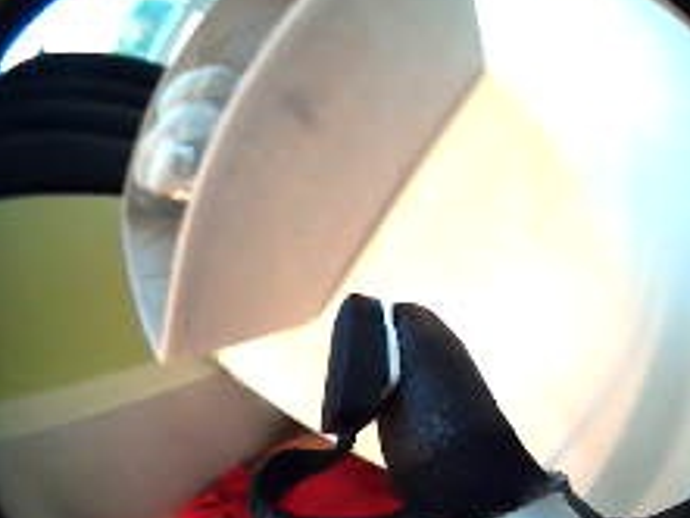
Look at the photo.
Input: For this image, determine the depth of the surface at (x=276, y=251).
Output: 161 millimeters
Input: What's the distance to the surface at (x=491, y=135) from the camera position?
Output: 204 millimeters
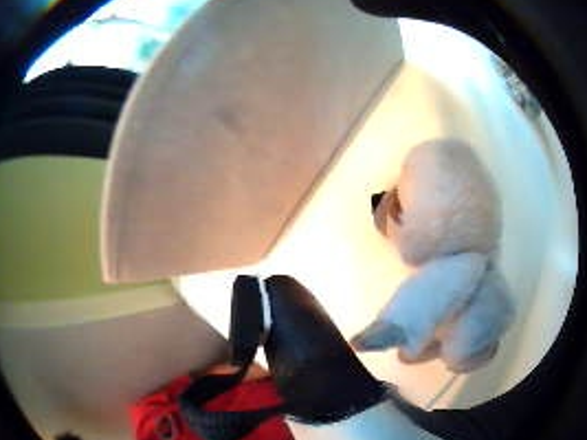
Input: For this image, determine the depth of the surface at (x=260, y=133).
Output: 111 millimeters
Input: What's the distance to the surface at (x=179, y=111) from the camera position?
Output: 66 millimeters
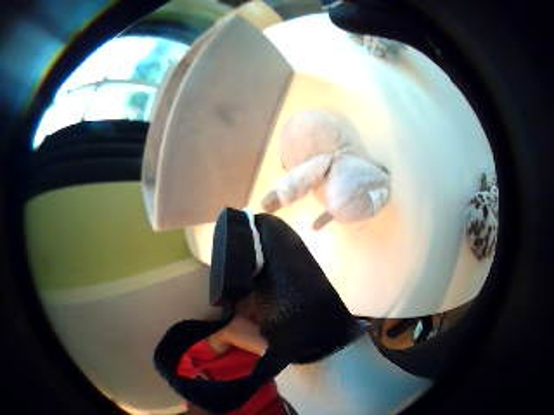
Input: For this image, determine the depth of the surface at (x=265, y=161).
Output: 262 millimeters
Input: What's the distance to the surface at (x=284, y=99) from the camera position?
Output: 230 millimeters
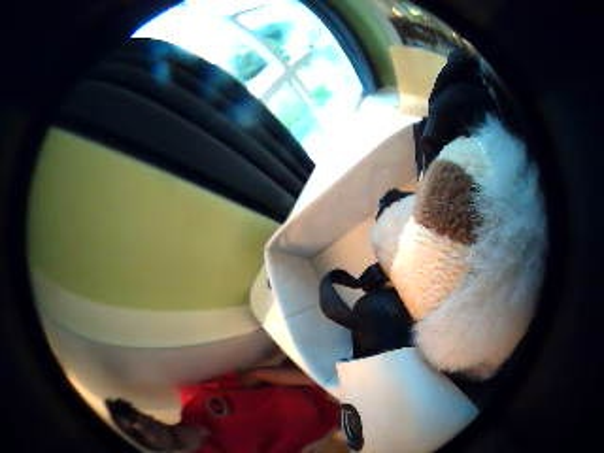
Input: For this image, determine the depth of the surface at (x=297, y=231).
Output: 258 millimeters
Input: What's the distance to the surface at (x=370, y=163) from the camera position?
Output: 193 millimeters
